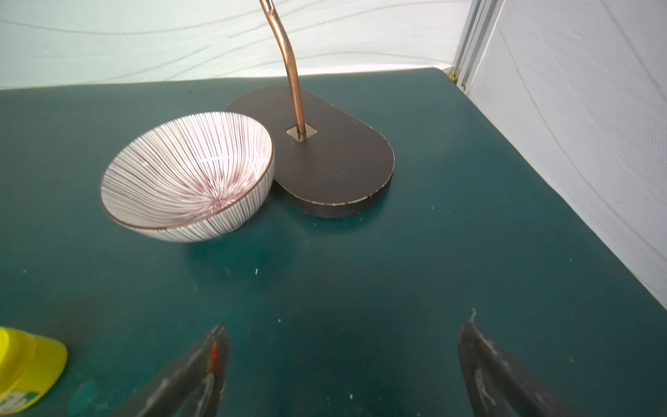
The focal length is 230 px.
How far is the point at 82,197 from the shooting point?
0.229 meters

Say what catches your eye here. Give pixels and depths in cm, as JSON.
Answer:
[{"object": "striped bowl", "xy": [188, 172], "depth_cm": 21.2}]

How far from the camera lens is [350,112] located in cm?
33.2

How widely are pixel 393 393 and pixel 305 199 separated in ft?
0.471

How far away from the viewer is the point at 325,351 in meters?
0.153

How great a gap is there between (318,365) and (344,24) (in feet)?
1.359

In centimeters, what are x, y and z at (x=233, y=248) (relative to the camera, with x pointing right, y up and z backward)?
(-8.9, -3.5, -19.8)

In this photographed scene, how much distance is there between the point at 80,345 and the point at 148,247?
0.226 feet

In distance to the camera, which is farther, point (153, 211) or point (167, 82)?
point (167, 82)

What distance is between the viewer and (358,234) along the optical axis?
0.684ft

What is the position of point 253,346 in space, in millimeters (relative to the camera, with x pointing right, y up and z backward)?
(-57, -87, -154)

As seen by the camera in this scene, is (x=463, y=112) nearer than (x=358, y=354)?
No

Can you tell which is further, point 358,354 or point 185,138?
point 185,138

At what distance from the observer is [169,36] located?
35.1 centimetres

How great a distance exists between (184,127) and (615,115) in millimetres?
405

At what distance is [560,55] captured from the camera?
0.270 m

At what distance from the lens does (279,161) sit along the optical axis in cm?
23.7

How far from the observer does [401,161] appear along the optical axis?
10.57 inches
